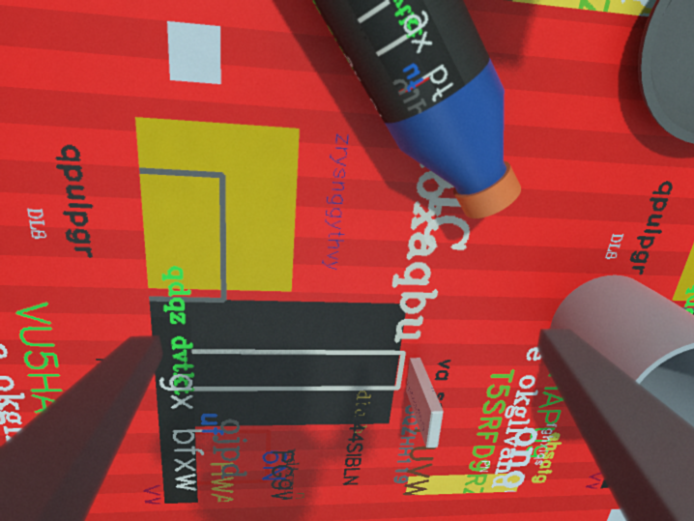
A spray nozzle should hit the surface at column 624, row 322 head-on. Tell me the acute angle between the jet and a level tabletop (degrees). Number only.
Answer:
1
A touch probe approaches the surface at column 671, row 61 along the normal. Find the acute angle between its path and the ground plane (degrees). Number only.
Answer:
90
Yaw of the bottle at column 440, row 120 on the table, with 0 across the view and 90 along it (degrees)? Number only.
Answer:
58
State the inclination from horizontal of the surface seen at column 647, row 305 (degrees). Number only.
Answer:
88
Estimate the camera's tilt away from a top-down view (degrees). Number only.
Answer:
25
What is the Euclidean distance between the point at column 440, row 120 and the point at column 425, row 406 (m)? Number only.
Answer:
0.16
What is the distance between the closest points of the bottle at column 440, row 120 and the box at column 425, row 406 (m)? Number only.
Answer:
0.10
